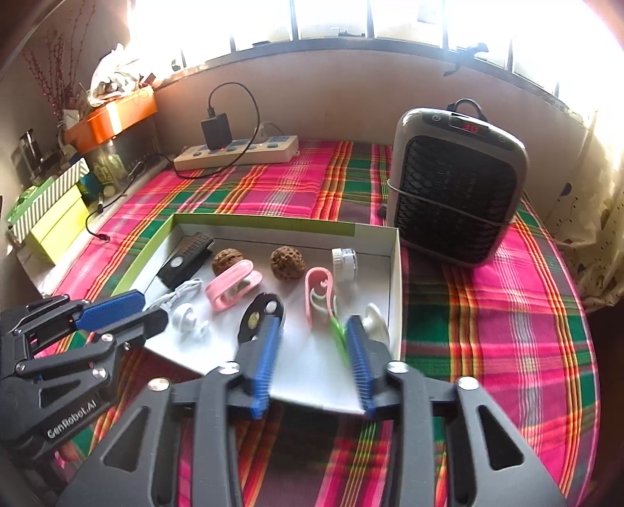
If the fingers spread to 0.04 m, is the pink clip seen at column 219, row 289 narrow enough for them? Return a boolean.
True
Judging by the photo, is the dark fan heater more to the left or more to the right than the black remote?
right
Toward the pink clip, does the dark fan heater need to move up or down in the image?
down
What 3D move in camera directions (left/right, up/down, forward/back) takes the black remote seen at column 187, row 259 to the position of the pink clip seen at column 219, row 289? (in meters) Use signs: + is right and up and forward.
0.044, -0.024, -0.025
